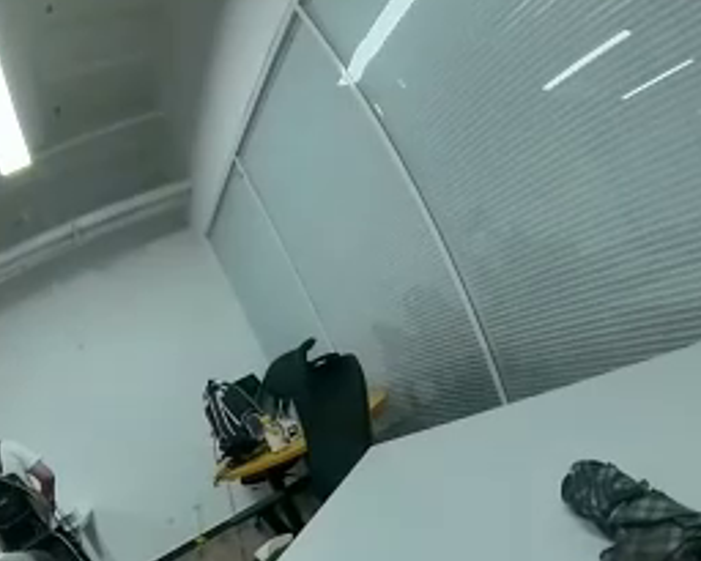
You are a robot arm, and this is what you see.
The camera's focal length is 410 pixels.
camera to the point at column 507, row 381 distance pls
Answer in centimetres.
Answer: 149 cm.
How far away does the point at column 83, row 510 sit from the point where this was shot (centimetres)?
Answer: 233 cm.
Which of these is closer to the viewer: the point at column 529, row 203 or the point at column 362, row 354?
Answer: The point at column 529, row 203.
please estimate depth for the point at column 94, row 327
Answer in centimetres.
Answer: 296 cm.
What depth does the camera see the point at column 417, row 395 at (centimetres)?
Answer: 193 cm.
